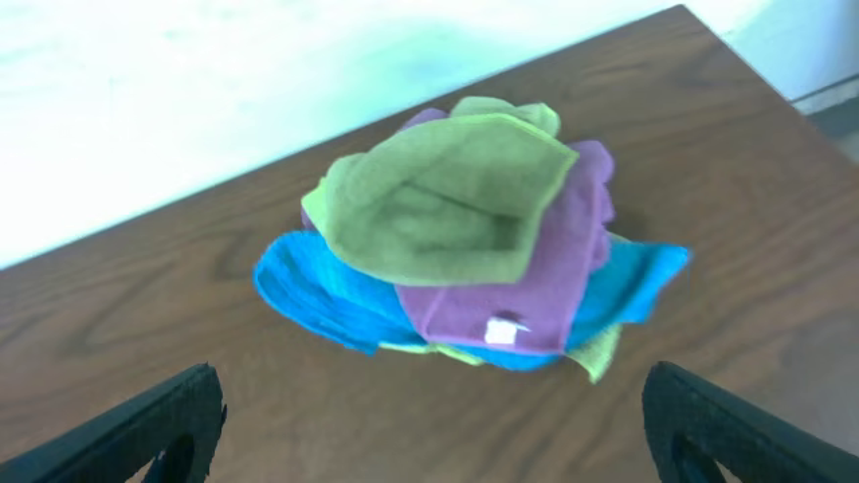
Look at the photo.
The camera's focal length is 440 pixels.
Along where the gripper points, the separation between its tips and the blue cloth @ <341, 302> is 0.21 m.
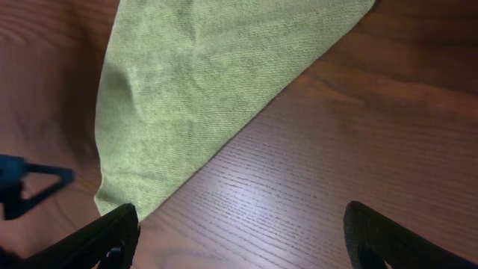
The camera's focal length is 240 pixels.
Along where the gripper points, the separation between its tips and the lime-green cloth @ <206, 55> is 0.17 m.
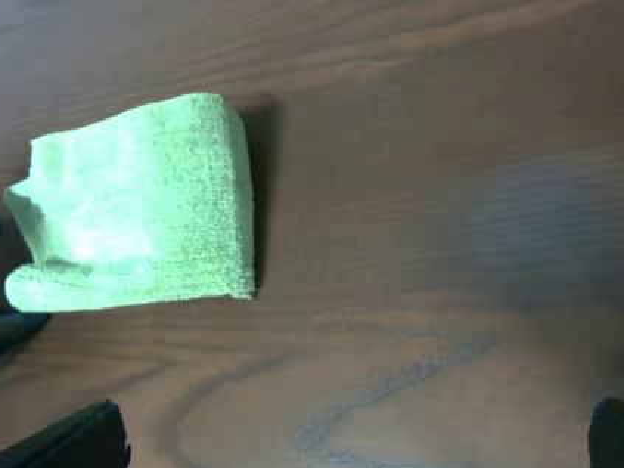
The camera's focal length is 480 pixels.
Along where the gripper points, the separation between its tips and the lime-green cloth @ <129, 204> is 0.20 m.
